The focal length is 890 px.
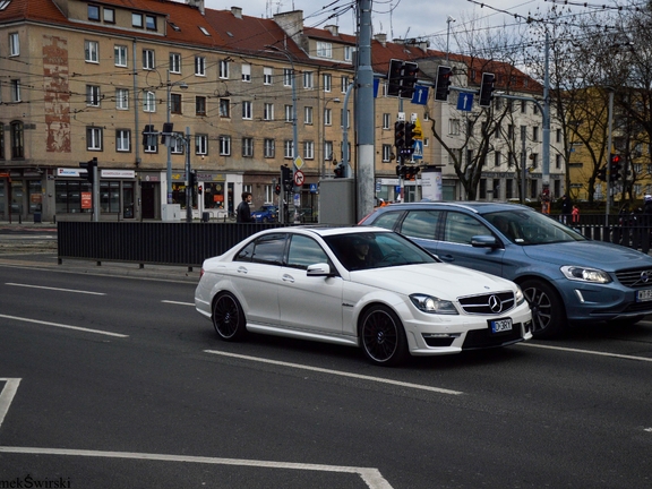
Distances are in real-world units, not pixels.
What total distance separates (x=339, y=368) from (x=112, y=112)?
5529cm

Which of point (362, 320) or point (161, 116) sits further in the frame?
point (161, 116)

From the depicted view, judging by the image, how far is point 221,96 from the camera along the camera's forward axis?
6667 centimetres

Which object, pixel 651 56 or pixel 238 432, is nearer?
pixel 238 432

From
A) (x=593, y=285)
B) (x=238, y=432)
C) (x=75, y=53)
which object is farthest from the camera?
(x=75, y=53)

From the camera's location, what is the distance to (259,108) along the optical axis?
70.8 m

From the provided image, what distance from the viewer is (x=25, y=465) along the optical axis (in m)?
5.76

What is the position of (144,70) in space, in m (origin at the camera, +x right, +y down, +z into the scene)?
(-12.73, -12.18, 62.54)

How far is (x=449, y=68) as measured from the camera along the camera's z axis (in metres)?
28.3

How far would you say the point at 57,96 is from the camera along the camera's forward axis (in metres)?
58.1

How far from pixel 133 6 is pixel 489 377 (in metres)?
59.1

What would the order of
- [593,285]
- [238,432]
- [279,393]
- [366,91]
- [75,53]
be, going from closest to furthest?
[238,432], [279,393], [593,285], [366,91], [75,53]

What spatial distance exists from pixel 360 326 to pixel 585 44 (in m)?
33.9

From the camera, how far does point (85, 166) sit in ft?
102

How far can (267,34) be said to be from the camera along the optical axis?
242 feet

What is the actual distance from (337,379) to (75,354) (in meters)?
3.31

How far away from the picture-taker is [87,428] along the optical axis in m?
6.68

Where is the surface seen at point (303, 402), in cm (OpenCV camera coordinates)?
(-19, 133, 749)

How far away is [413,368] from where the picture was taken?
893cm

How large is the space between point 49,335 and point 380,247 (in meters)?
4.56

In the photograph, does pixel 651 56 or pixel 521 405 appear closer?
pixel 521 405

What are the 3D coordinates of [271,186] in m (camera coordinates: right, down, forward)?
(-4.50, -4.78, 73.06)

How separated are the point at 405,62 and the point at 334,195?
6.90 metres
